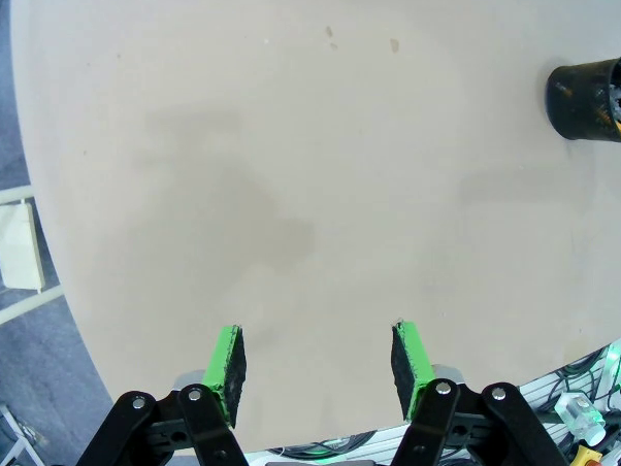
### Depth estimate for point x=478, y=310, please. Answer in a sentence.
The depth of point x=478, y=310 is 36.5 cm.

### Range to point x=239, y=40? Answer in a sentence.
Point x=239, y=40 sits 28.6 cm from the camera.

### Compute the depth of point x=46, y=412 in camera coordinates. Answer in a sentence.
From the lens, point x=46, y=412 is about 142.0 cm away.

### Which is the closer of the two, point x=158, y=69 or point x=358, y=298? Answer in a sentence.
Comparing point x=158, y=69 with point x=358, y=298, the nearer to the camera is point x=158, y=69.

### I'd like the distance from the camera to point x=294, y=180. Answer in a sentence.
Point x=294, y=180 sits 32.0 cm from the camera.

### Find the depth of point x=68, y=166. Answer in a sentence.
The depth at point x=68, y=166 is 30.1 cm.

